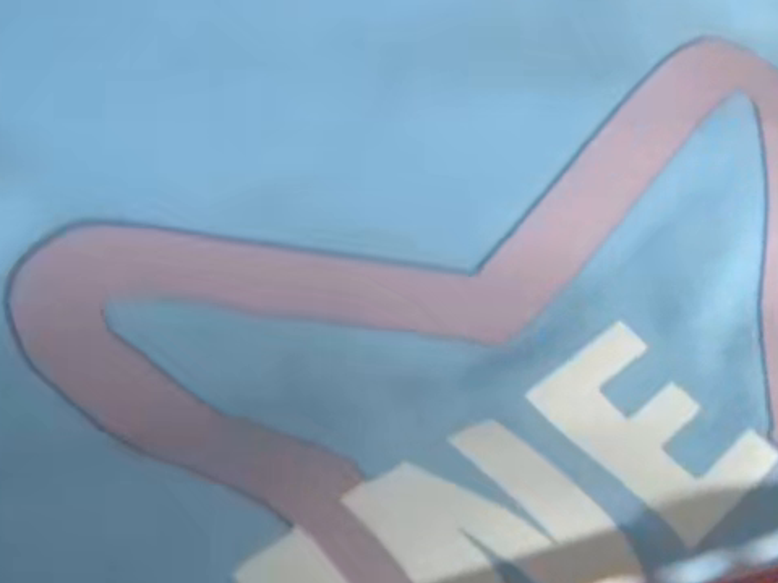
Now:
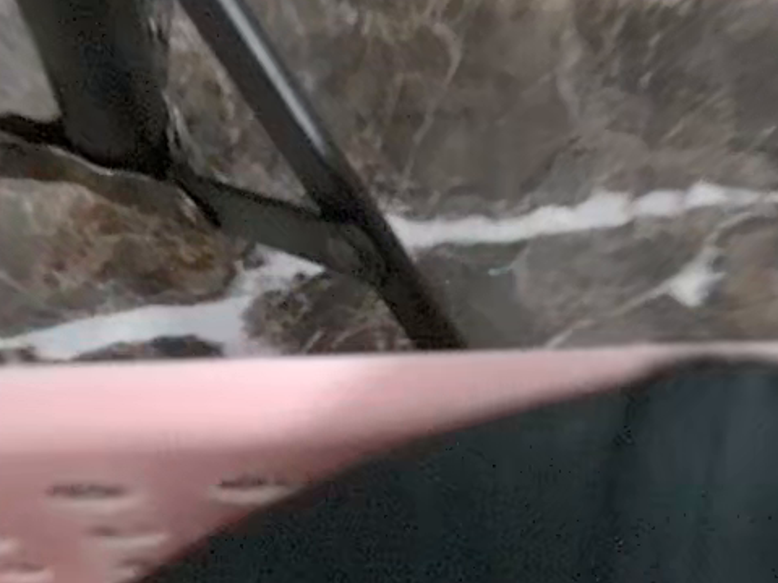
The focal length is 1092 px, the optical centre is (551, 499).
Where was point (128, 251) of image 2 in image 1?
out of view
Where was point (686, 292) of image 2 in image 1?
out of view
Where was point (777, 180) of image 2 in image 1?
out of view
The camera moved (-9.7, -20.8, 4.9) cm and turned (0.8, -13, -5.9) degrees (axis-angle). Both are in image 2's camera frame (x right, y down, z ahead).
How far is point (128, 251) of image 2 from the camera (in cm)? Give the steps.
Same point in image 1: out of view, so can't triangulate
Estimated depth ~ 17.3 cm
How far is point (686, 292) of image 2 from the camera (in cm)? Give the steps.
Same point in image 1: out of view, so can't triangulate
Estimated depth ~ 19.0 cm
